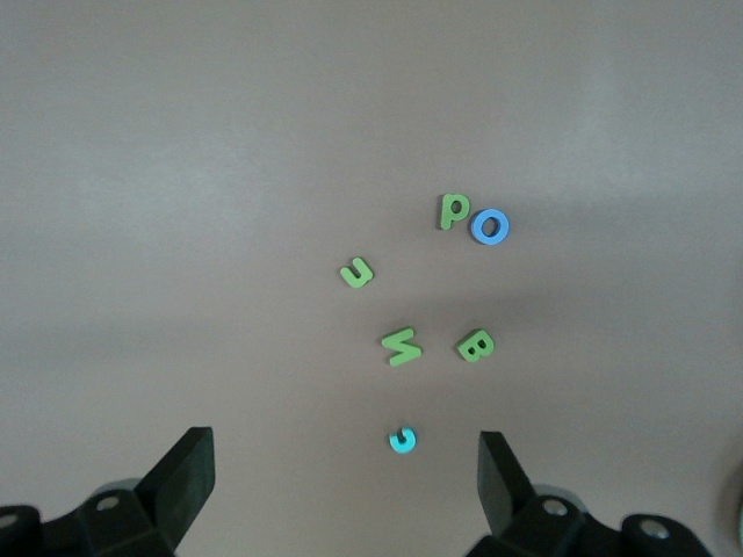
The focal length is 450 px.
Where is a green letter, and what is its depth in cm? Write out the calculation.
Pixel: (406, 351)
Endpoints: (395, 332), (407, 361)
Size in pixels = √((407 − 395)² + (361 − 332)²) = 31 px
Actual size ≈ 3.2 cm
Distance = focal length × actual size / size in pixels = 450 × 3.2 / 31 = 46.5 cm
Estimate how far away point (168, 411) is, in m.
0.446
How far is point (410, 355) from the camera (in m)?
0.444
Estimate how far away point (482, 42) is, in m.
0.403
